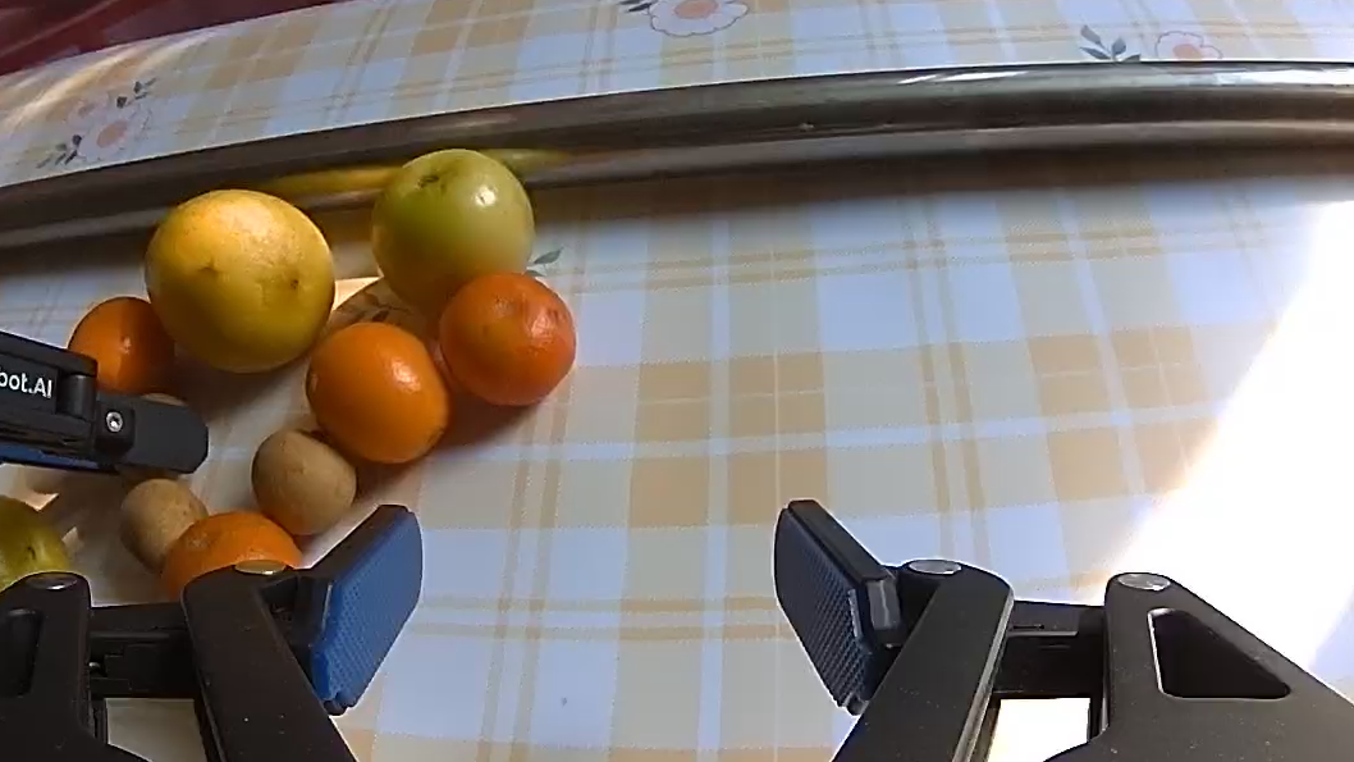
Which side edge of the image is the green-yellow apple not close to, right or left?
Right
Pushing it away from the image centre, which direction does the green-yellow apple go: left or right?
Left
